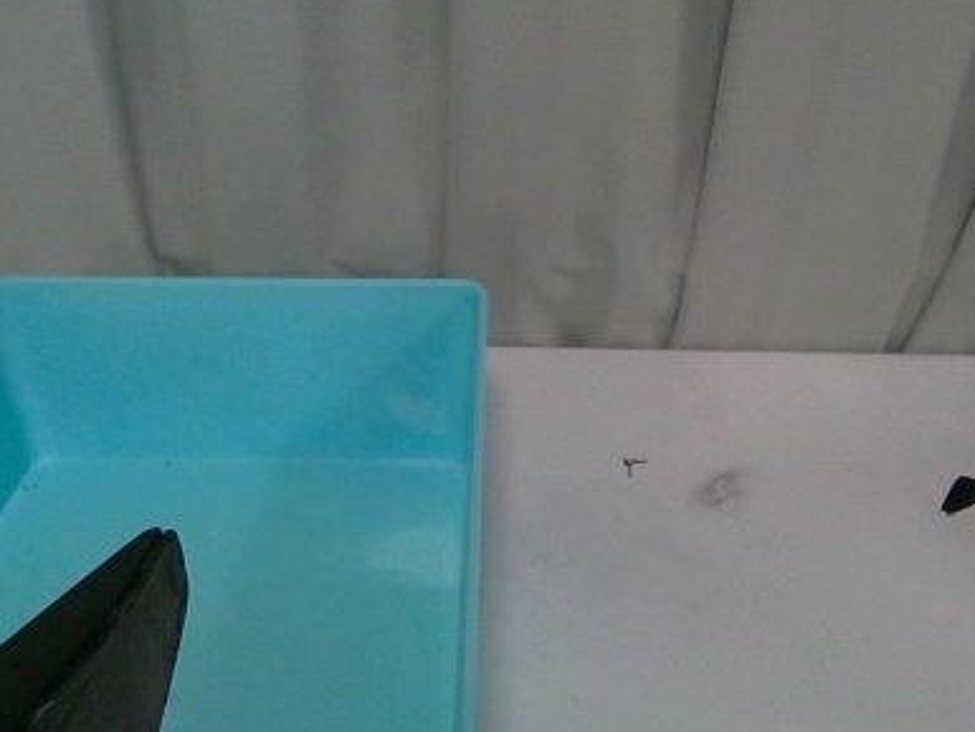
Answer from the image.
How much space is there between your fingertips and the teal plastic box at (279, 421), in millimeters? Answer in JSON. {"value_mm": 415}
